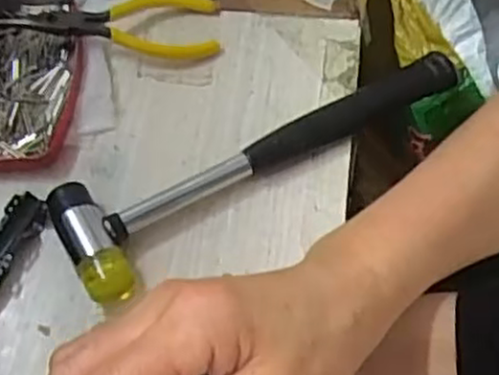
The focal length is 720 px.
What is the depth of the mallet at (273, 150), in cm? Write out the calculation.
Endpoints: (51, 222), (458, 77)
True span ≈ 23.0 cm
Span in pixels = √((458 - 51)² + (222 - 77)²) = 432 px
Depth = focal length · true span / span in pixels = 720 · 23.0 / 432 = 38.3 cm
